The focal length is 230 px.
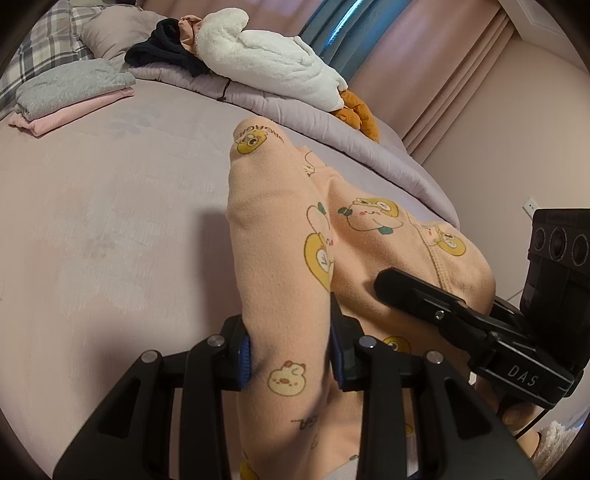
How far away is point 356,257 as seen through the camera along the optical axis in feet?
0.441

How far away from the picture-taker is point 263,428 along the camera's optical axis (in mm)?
65

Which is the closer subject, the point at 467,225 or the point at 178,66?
the point at 178,66

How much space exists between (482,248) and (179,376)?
154.2 cm

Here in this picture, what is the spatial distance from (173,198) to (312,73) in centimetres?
51.8

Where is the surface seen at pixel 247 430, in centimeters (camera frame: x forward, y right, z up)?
(6.7, -2.0, -7.6)

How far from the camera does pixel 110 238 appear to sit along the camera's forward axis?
0.144 m

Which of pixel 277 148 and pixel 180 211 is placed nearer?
pixel 277 148

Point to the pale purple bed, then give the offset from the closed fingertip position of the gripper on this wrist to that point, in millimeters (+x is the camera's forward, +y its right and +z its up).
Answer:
(110, 221), offset (22, -166, 54)

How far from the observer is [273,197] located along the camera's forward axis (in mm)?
102

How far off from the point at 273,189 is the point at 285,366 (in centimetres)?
7.6

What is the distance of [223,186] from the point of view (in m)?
0.267

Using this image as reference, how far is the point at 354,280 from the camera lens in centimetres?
12.5

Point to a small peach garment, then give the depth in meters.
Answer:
(277,236), 0.093 meters

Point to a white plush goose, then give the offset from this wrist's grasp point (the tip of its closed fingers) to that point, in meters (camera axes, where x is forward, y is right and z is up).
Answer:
[266, 55], offset (0.264, -0.070, 0.472)

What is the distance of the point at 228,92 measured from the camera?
47.0cm

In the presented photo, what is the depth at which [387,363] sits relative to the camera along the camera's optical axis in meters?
0.065

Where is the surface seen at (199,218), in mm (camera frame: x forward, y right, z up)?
(213, -97, 24)

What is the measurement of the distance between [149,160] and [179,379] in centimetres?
26.5

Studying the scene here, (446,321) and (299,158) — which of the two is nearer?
(446,321)
